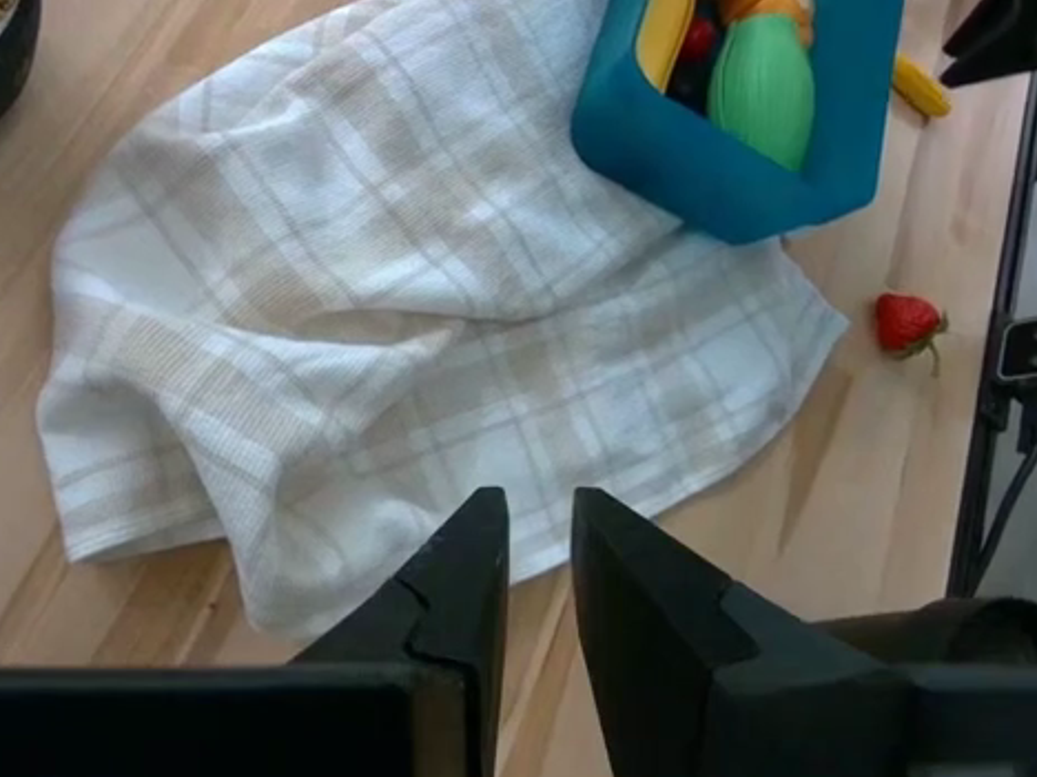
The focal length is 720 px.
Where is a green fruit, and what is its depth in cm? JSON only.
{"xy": [763, 80], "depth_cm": 32.9}
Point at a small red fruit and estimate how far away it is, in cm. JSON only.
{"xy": [911, 319], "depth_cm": 40.4}
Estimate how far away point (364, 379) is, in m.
0.243
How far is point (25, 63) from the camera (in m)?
0.225
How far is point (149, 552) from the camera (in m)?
0.238
